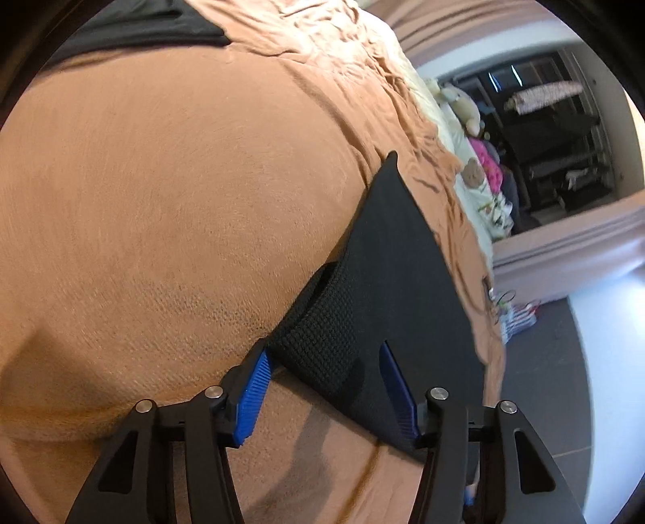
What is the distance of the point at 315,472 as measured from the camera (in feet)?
0.361

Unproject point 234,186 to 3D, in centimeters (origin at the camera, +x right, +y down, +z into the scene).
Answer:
(-4.6, -4.9, 11.9)

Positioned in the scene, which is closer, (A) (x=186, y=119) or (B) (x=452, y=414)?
(B) (x=452, y=414)

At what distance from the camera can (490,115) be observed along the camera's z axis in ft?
4.765

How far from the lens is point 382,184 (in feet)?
0.845

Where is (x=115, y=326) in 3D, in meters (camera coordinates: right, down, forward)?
(-0.070, 0.016, 0.061)

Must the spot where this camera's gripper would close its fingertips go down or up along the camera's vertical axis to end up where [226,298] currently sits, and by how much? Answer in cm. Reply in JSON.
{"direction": "up", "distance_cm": 2.7}

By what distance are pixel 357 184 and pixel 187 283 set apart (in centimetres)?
19.6

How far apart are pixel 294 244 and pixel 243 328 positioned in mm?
60

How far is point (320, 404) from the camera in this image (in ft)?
0.420

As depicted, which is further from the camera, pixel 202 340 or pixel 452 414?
pixel 202 340

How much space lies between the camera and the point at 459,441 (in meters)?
0.050

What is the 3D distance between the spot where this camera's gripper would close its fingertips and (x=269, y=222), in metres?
0.072

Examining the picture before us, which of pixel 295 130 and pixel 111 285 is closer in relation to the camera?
pixel 111 285

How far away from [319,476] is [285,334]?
0.089m

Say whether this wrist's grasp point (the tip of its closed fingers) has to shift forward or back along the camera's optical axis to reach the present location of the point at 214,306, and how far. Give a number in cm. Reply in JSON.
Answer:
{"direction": "back", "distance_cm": 3.6}

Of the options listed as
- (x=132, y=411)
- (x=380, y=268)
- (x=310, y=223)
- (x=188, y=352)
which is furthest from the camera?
(x=380, y=268)

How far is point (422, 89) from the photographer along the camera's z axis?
0.768 metres

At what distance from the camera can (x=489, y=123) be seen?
1.383 metres

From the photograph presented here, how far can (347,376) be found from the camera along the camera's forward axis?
138mm

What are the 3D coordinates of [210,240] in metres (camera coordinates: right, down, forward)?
(-0.050, -0.017, 0.101)

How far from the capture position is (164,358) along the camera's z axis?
7.2 centimetres

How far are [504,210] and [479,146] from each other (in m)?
0.481

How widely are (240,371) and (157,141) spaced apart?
11.1cm

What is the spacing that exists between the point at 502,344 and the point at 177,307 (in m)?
1.033

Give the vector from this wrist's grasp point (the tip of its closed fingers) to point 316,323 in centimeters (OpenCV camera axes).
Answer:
(-0.3, -1.3, -0.3)

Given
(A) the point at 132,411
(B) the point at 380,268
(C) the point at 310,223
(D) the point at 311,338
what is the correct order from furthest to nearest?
(B) the point at 380,268 > (C) the point at 310,223 > (D) the point at 311,338 > (A) the point at 132,411
